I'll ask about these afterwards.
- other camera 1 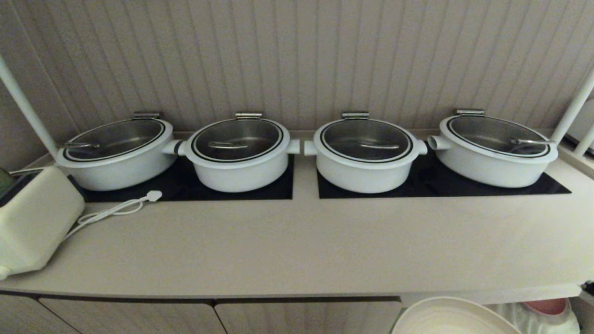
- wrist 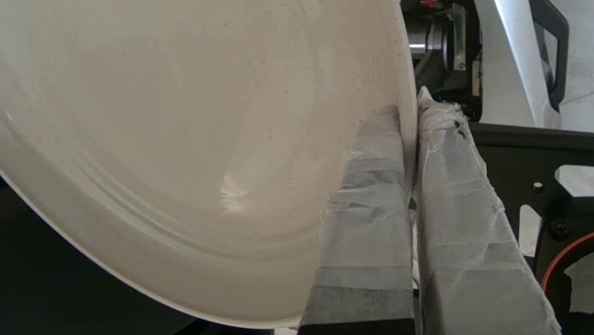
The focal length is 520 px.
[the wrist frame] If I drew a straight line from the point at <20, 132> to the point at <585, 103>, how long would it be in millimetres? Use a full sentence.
A straight line from the point at <20, 132> to the point at <585, 103> would be 1090 mm long.
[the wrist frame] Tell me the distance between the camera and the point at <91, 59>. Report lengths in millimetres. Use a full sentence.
The point at <91, 59> appears at a camera distance of 214 mm.
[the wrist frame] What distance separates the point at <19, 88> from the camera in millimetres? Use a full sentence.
Along the camera's viewing axis, the point at <19, 88> is 219 mm out.
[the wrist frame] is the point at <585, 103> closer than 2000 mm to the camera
yes
